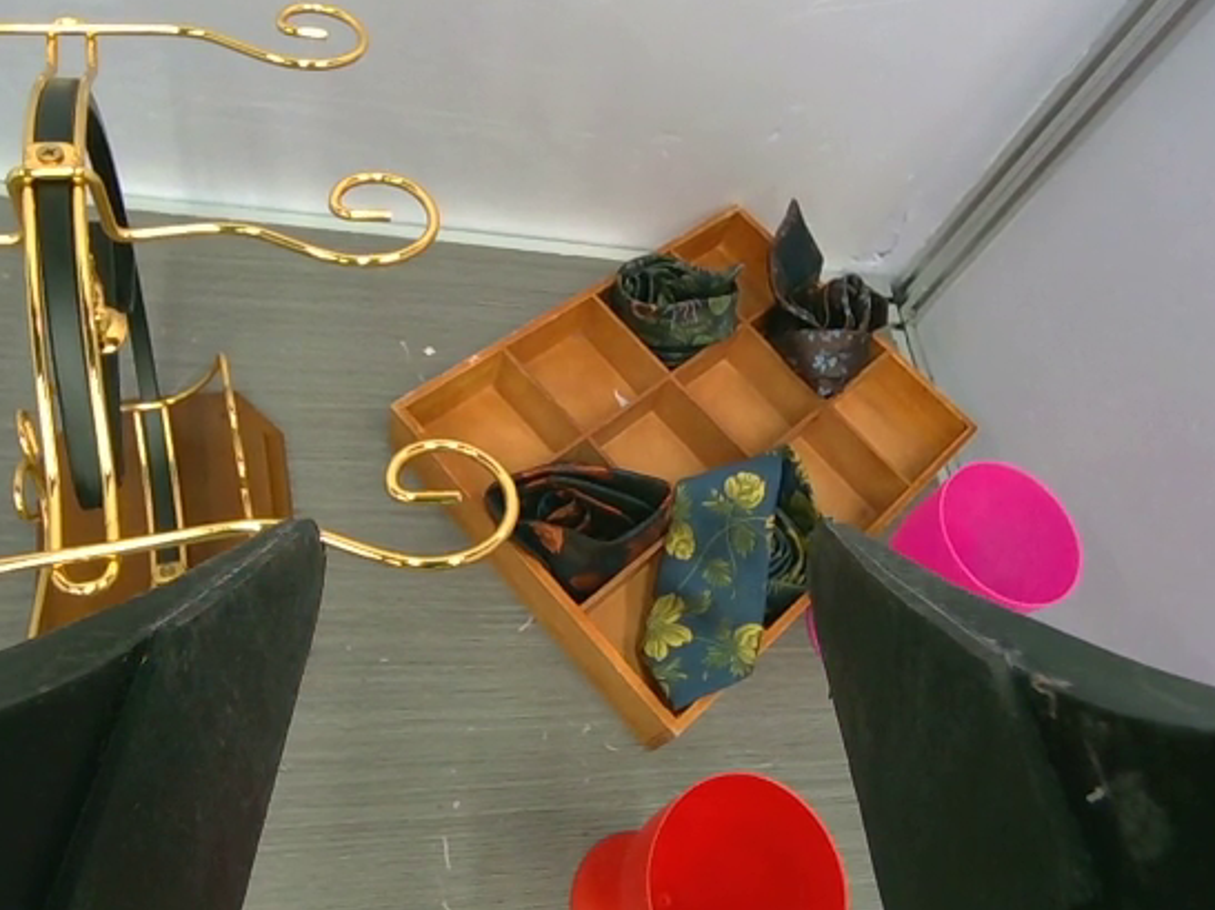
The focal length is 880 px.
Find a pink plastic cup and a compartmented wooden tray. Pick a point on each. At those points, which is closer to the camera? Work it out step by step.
Pink plastic cup: pixel (993, 531), depth ~ 49.8 cm
Compartmented wooden tray: pixel (569, 387), depth ~ 63.3 cm
Depths: 49.8 < 63.3
Closer: pink plastic cup
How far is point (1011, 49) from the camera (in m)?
0.603
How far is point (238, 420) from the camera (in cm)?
54.8
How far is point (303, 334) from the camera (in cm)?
61.1
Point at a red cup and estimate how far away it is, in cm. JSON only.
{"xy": [731, 871], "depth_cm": 41.0}
